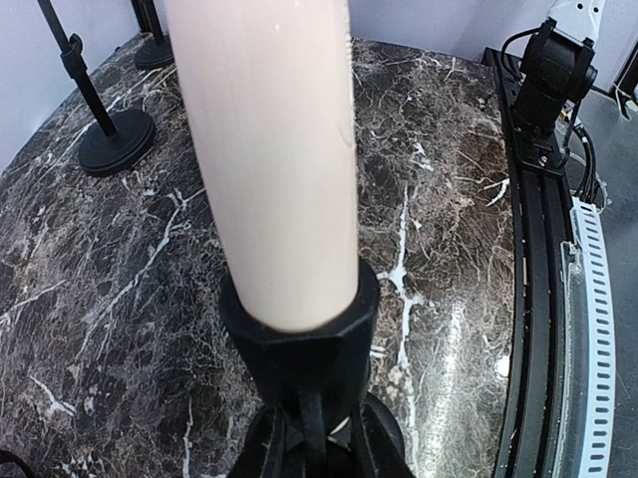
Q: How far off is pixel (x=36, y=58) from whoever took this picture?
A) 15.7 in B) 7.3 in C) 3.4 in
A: A
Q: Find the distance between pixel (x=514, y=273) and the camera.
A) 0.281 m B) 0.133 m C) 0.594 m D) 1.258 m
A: A
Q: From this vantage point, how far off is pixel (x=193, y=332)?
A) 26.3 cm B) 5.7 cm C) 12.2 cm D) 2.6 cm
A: A
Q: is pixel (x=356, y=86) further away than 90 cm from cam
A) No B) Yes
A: A
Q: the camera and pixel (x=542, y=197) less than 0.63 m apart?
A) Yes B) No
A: A
